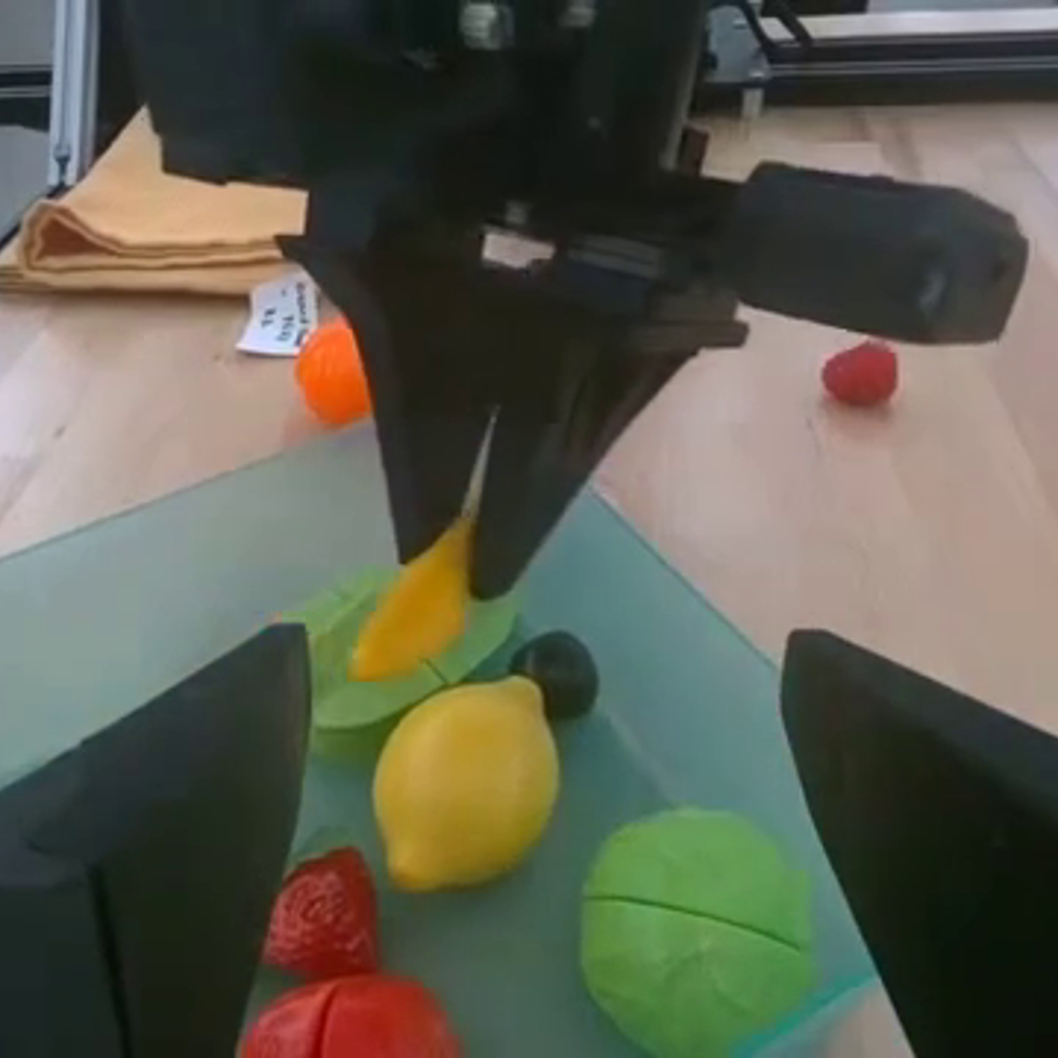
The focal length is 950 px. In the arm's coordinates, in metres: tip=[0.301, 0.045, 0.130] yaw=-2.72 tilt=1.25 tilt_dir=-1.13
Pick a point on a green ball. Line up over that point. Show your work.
Green ball: pixel (695, 897)
Going straight down, the gripper lands: below the image
Offset right in the image ≈ 0.028 m
Offset up in the image ≈ 0.025 m
Image right, in the arm's axes = (cos(yaw), sin(yaw)) = (cos(-2.72), sin(-2.72)) = (-0.912, -0.409)
Image up, in the arm's axes = (-sin(yaw), cos(yaw)) = (0.409, -0.912)
Move = offset right * image right + offset up * image up = 0.028 * (-0.912, -0.409) + 0.025 * (0.409, -0.912) = (-0.015, -0.034) m
New position = tip + move = (0.301, 0.045) + (-0.015, -0.034) = (0.286, 0.011) m
Distance to move = sqrt((-0.015)^2 + (-0.034)^2) = 0.037 m
Lined up before the move (within 0.02 m)? 0.037 >= 0.02, so no
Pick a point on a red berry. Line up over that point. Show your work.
Red berry: pixel (859, 371)
Going straight down, the gripper lands: below the image
Offset right in the image ≈ 0.132 m
Offset up in the image ≈ 0.243 m
Image right, in the arm's axes = (cos(yaw), sin(yaw)) = (cos(-2.72), sin(-2.72)) = (-0.912, -0.409)
Image up, in the arm's axes = (-sin(yaw), cos(yaw)) = (0.409, -0.912)
Move = offset right * image right + offset up * image up = 0.132 * (-0.912, -0.409) + 0.243 * (0.409, -0.912) = (-0.021, -0.276) m
New position = tip + move = (0.301, 0.045) + (-0.021, -0.276) = (0.280, -0.231) m
Distance to move = sqrt((-0.021)^2 + (-0.276)^2) = 0.277 m
Lined up before the move (within 0.02 m)? 0.277 >= 0.02, so no
